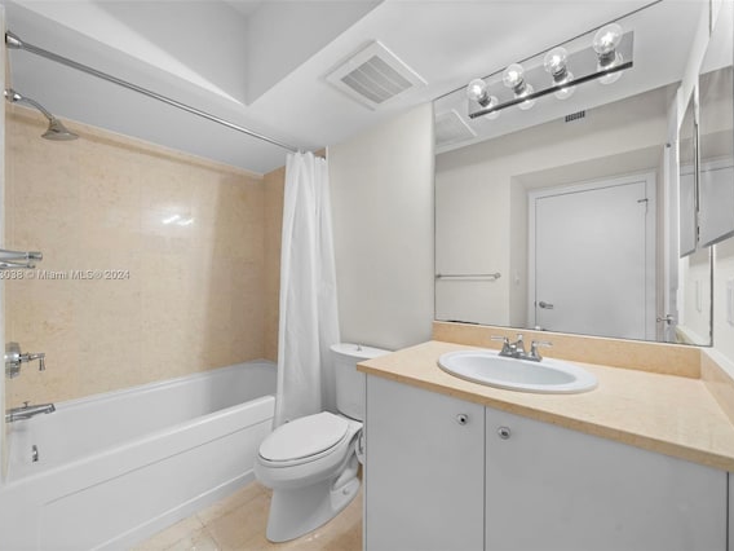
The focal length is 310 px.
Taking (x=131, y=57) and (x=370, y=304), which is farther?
(x=370, y=304)

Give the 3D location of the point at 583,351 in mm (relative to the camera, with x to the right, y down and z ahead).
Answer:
(868, 303, 1199)

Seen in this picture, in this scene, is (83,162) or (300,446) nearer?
(300,446)

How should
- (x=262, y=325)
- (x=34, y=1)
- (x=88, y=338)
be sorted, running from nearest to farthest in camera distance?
(x=34, y=1) < (x=88, y=338) < (x=262, y=325)

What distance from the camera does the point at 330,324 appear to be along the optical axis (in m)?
2.15

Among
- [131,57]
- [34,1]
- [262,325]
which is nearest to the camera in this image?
[34,1]

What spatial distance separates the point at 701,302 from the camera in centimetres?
98

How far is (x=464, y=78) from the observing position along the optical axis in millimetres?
1495

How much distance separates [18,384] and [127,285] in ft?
2.34

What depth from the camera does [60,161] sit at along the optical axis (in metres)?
1.88

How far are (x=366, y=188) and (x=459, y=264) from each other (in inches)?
33.0

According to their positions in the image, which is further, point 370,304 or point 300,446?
point 370,304

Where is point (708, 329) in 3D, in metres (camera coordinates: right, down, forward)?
(1.12, 0.18, 0.97)

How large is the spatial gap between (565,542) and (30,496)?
175 cm

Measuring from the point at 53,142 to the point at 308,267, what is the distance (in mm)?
1616

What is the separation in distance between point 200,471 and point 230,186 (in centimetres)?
208

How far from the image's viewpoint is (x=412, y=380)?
3.41ft

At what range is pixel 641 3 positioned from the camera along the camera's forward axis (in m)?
1.05

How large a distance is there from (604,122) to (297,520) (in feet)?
7.04

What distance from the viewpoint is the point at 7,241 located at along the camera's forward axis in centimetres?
151

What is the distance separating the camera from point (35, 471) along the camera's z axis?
1.27 metres

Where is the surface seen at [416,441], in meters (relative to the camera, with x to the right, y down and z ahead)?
(0.17, 0.56, 1.03)

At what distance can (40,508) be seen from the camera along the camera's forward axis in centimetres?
118
